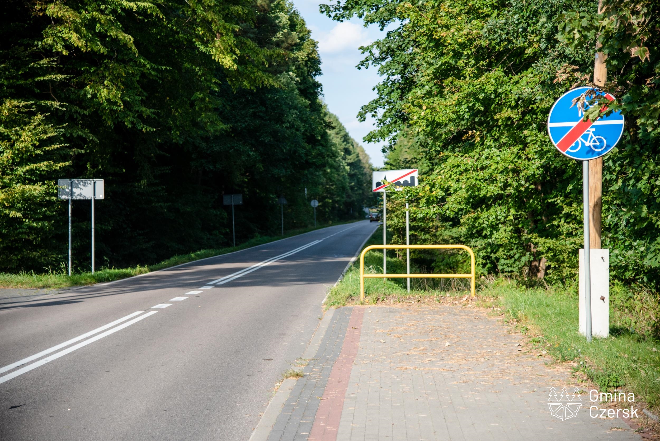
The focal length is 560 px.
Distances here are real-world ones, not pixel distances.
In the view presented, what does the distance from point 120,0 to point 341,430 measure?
1442cm

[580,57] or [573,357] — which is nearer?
[573,357]

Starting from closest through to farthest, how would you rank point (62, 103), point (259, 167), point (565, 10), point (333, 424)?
1. point (333, 424)
2. point (565, 10)
3. point (62, 103)
4. point (259, 167)

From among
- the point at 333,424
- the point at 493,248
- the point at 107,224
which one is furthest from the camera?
the point at 107,224

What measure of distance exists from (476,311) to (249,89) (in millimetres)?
23589

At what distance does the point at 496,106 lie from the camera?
1188 centimetres

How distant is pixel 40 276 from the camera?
14.7m

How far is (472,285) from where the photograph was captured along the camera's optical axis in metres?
10.6

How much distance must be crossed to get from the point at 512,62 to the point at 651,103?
811 centimetres

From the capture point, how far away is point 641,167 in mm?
6930

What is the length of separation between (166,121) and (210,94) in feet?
25.9

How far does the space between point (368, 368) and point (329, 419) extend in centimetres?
152

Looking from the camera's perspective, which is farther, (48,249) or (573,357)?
(48,249)

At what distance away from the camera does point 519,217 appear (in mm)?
12688

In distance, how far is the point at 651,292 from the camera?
10320 mm

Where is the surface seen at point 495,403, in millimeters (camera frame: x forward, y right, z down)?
(4746, 1406, 1560)

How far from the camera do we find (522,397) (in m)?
4.88

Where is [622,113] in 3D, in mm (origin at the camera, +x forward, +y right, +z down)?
(5562, 2921, -1070)

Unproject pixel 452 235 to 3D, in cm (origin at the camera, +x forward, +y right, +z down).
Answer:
(1661, 366, 44)

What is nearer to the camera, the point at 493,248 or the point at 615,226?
the point at 615,226

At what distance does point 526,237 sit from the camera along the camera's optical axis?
41.0 feet

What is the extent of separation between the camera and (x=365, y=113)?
19.1 metres

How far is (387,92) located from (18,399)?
50.2 ft
